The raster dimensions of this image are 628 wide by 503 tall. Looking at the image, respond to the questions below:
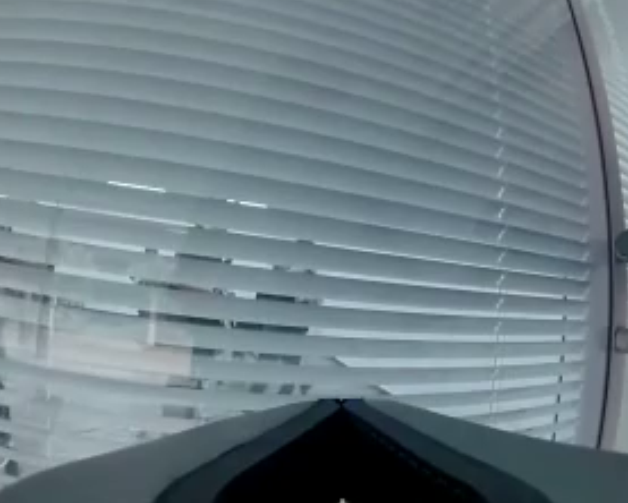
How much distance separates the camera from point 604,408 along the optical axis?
0.31 m

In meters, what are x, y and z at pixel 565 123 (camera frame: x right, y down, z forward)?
(0.303, -0.153, 0.337)

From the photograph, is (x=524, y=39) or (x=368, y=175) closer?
(x=368, y=175)

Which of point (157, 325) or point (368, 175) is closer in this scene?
point (157, 325)

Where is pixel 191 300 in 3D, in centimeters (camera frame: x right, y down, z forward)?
(-7.9, 3.2, 21.5)

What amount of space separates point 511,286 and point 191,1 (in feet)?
1.22

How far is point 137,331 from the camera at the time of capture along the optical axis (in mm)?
204

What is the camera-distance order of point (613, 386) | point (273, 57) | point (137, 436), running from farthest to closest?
point (613, 386), point (273, 57), point (137, 436)

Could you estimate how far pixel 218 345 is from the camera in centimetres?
21.7

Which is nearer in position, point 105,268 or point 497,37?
point 105,268

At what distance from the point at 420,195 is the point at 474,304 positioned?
0.10m

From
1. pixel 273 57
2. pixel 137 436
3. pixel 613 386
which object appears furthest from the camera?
pixel 613 386

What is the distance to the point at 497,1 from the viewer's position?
0.33 m

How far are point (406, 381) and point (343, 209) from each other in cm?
14.1

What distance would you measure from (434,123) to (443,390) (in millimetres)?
229

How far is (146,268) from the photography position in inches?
8.21

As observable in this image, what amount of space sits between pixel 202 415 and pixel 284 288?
0.10 m

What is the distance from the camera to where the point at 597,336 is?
319mm

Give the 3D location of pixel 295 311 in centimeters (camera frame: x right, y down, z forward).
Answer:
(-1.2, 4.1, 23.2)

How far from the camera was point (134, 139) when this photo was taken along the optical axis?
0.697 ft

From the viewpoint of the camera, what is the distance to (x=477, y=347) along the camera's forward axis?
10.61 inches

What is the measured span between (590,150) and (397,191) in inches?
11.97

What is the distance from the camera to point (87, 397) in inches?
7.50
